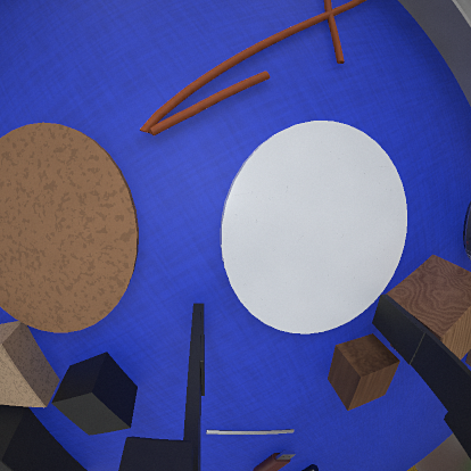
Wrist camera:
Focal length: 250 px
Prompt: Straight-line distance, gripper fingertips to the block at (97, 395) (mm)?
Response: About 94 mm.

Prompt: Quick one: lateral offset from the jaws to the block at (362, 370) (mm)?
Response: Right 33 mm.

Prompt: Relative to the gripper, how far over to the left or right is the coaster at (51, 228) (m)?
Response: Left 0.102 m.

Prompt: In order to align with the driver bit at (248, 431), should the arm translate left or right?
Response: Left.

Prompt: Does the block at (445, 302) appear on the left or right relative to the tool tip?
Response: Right.

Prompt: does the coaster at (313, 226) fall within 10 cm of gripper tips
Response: Yes.

